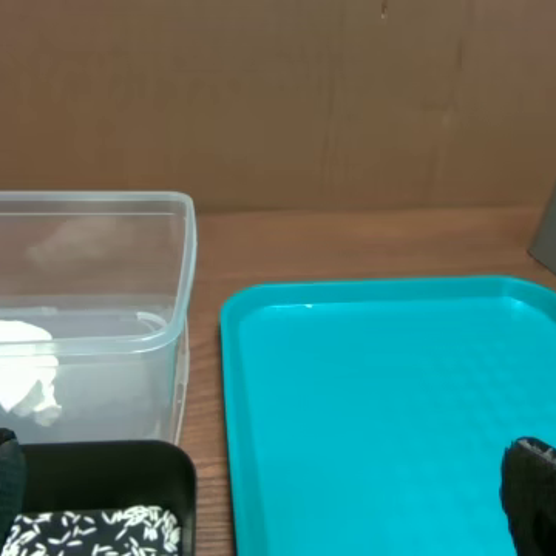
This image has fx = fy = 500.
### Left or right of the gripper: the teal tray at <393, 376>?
Right.

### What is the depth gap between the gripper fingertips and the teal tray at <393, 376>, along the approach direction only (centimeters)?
22.5 cm.

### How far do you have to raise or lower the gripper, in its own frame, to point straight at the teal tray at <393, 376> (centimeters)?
15.1 cm down.

